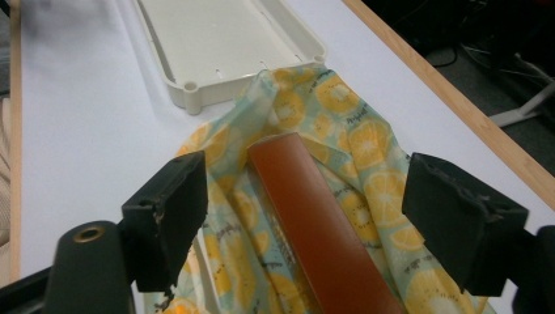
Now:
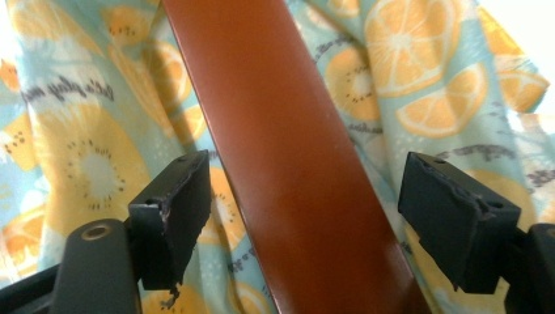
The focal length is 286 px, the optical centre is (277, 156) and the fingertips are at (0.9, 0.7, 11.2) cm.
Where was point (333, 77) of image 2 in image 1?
[344, 212]
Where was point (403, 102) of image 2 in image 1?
[392, 231]
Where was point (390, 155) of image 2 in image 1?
[389, 261]
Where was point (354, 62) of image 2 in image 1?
[356, 202]
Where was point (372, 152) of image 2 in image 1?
[376, 260]
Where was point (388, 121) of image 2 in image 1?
[385, 241]
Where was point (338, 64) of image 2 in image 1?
[347, 204]
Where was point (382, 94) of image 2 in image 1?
[379, 226]
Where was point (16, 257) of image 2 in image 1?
out of view
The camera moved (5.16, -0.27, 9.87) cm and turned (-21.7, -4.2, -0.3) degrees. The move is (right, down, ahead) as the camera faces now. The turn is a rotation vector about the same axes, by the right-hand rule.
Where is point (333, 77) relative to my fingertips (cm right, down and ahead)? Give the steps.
In image 1: (344, 212)
Lens distortion: small
Corrected for the turn = (344, 212) rotated by (21.7, 4.2, 0.3) degrees = (367, 103)
Shift in x = 367 - 333 = 34 px
Pixels from centre = 367 - 277 = 90 px
Depth = (focal length * move right - pixels from centre * move ahead) / shift = (286 * 5.16 - 90 * 9.87) / 34 = (1475.76 - 888.3) / 34 = 587.46 / 34 = 17.3 cm
Right of the camera = (x - centre x) * depth / focal length = (333 - 277) * 17.3 / 286 = 3.4 cm
Down from the camera = (y - centre y) * depth / focal length = (77 - 156) * 17.3 / 286 = -4.8 cm
Offset = (right, down, depth) - fingertips = (3.4, -4.8, 17.3) - (0.9, 0.7, 11.2) = (2.5, -5.5, 6.1) cm
Would closing now pinch that exact spot? no
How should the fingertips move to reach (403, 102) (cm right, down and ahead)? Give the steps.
In image 1: (392, 231)
Lens distortion: small, but the point shifts too little to triangulate reliably
Depth by eye: about 11.9 cm
Right of the camera = (x - centre x) * depth / focal length = (403 - 277) * 11.9 / 286 = 5.2 cm
Down from the camera = (y - centre y) * depth / focal length = (102 - 156) * 11.9 / 286 = -2.2 cm
Offset = (right, down, depth) - fingertips = (5.2, -2.2, 11.9) - (0.9, 0.7, 11.2) = (4.3, -2.9, 0.7) cm
Would closing now pinch that exact spot? no
